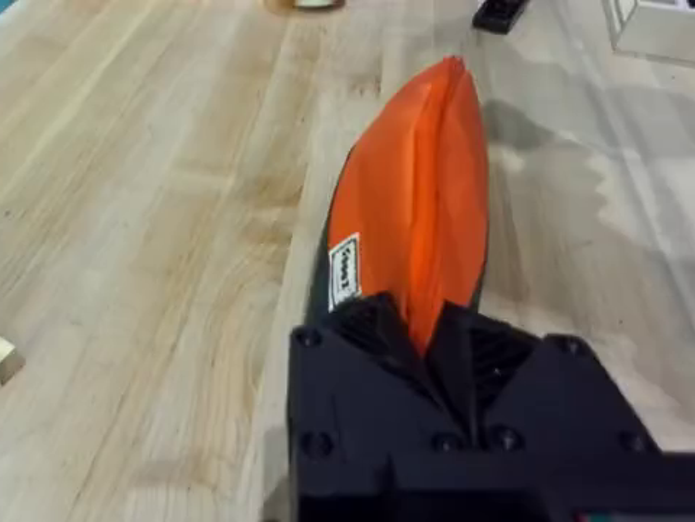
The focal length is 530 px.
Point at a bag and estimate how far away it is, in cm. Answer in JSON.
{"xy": [419, 190], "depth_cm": 19.3}
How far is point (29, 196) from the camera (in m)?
0.337
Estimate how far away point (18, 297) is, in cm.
28.6
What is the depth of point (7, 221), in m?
0.323
